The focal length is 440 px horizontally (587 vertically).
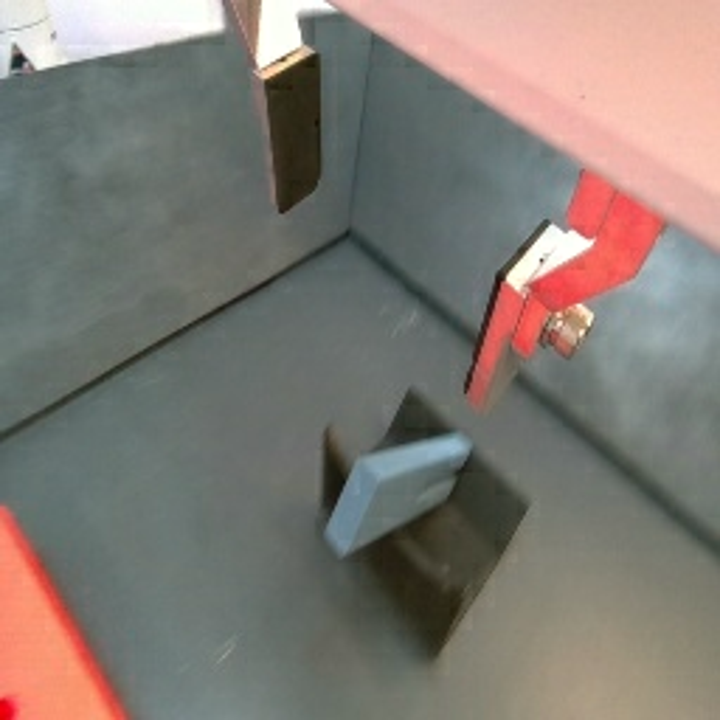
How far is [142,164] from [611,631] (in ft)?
1.657

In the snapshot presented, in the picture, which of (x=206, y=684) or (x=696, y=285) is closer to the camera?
(x=206, y=684)

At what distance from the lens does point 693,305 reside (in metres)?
0.387

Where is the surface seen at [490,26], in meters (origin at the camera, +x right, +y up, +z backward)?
(0.021, 0.038, -0.065)

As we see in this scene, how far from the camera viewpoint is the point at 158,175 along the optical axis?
17.24 inches

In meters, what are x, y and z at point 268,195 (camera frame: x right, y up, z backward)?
(-0.095, 0.144, -0.504)

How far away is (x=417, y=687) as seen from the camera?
28.8 cm

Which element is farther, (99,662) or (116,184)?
(116,184)

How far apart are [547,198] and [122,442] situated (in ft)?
1.469

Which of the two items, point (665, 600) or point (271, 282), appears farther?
point (271, 282)

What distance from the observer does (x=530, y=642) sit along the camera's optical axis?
30.9 centimetres

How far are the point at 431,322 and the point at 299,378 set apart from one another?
16.1cm

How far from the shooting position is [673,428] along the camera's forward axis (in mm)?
382

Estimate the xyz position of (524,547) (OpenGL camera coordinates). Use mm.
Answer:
(138, -110, -350)

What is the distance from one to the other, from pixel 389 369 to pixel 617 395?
21.3cm

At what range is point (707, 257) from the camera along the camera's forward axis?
1.272 ft

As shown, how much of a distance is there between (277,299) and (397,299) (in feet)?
0.454

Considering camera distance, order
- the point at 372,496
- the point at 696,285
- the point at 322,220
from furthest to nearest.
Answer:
the point at 322,220, the point at 696,285, the point at 372,496

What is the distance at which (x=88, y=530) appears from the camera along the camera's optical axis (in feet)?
1.084

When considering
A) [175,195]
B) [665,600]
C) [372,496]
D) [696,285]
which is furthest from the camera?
[175,195]

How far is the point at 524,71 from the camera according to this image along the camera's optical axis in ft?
0.204

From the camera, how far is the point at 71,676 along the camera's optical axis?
232mm

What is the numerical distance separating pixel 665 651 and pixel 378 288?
1.182 feet
